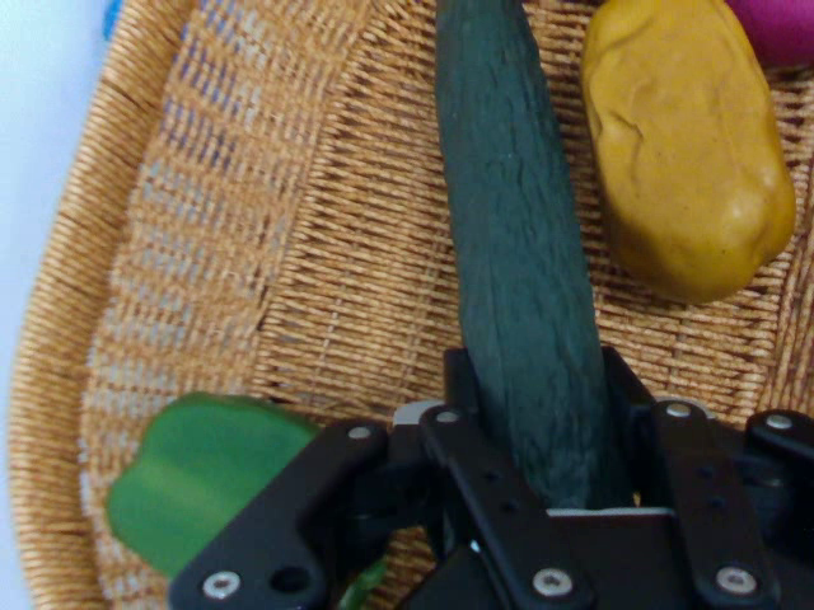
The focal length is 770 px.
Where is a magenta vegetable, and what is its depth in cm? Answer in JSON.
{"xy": [776, 27], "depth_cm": 22.0}
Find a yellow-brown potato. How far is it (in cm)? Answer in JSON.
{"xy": [687, 139], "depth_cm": 20.4}
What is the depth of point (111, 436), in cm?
26.5
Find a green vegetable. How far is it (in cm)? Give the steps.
Position in the image: (205, 478)
Endpoints: (121, 541), (262, 400)
Apparent size = √((262 - 121)² + (541 - 400)²) = 199 px
Actual size ≈ 5.8 cm
Distance = focal length · actual size / apparent size = 770 · 5.8 / 199 = 22.4 cm
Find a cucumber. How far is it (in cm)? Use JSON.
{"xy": [515, 240], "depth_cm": 17.9}
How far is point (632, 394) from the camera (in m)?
0.160
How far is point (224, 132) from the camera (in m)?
0.289
